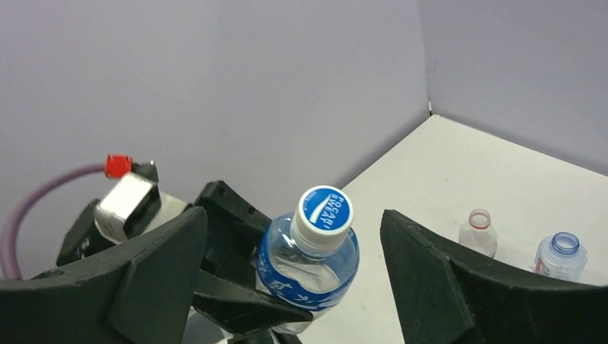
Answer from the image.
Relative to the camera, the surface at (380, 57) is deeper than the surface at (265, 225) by 0.514m.
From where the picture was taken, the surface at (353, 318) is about 0.648m away.
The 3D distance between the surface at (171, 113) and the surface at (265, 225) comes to 0.378m.
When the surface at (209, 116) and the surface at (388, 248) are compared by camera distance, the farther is the surface at (209, 116).
